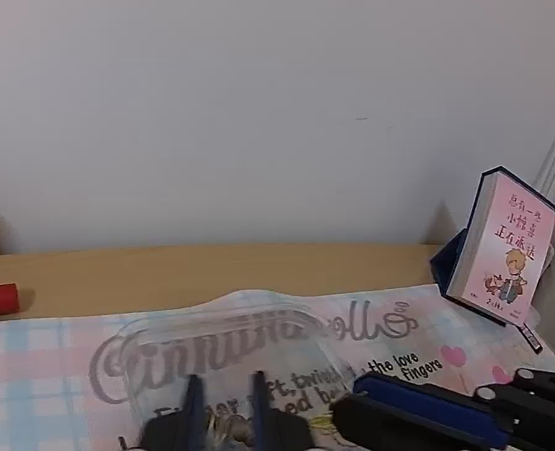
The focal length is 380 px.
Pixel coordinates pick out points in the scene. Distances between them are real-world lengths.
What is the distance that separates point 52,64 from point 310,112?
0.693ft

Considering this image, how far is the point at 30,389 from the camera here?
0.153 meters

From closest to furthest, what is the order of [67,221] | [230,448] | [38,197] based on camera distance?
[230,448] < [38,197] < [67,221]

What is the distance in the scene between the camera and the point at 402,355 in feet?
0.937

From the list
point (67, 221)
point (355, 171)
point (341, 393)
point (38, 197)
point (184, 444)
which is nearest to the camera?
point (184, 444)

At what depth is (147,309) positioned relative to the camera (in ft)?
0.781

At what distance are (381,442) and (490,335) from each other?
1.094ft

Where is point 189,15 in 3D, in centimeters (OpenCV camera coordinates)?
(-5.5, -15.1, 23.4)

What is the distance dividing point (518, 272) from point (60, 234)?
45.5cm

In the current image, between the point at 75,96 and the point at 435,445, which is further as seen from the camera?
the point at 75,96

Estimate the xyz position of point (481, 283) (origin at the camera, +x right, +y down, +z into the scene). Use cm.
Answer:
(22.0, 5.2, 36.4)

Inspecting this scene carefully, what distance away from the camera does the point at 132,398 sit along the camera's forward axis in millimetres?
175

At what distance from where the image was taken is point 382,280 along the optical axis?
1.246 ft

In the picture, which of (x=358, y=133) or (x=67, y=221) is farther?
(x=358, y=133)

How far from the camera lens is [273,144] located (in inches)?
12.89

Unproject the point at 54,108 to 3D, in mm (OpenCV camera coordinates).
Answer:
(-147, -87, 221)

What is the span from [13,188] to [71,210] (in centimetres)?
5.1

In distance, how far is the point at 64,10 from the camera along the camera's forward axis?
0.621 feet

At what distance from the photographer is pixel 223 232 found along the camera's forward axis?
13.80 inches

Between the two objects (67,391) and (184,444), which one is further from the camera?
(67,391)

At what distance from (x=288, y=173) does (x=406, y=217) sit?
203 millimetres

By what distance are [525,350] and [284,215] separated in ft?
1.090

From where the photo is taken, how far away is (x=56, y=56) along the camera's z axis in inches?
7.98
